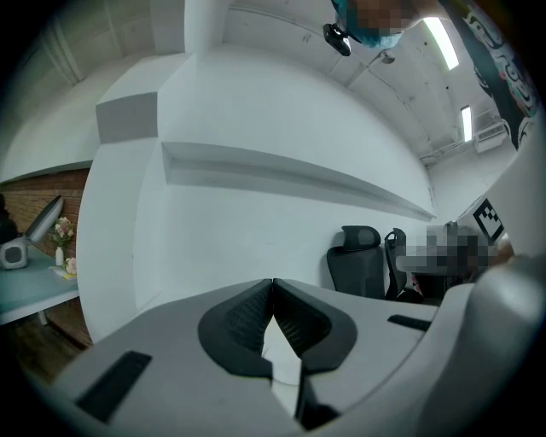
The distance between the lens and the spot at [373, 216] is 41.9 inches.
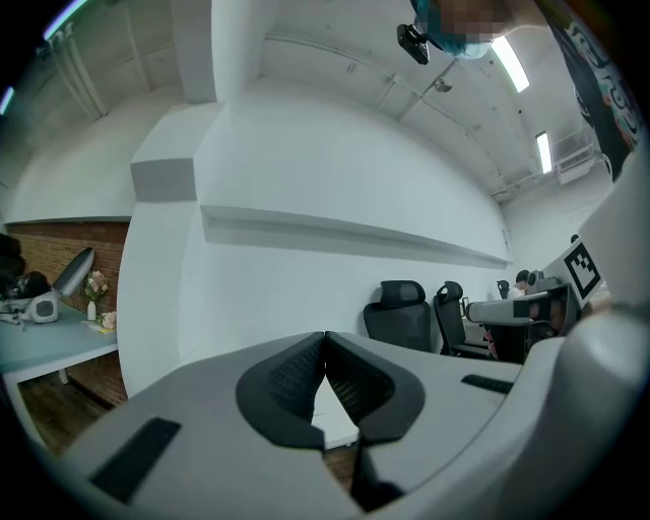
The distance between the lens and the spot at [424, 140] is 63.5 inches.
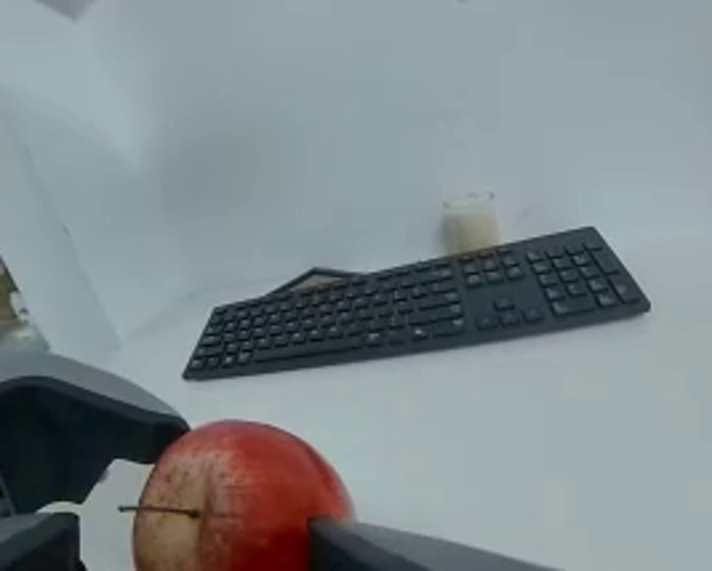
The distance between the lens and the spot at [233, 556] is 3.6 inches.
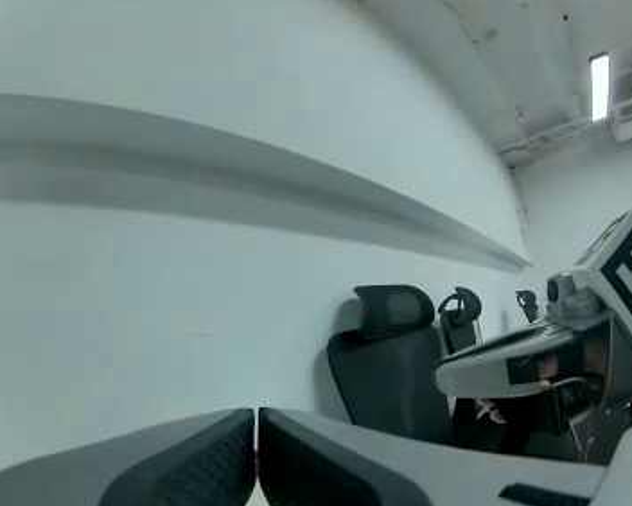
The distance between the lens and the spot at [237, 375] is 24.2 inches.
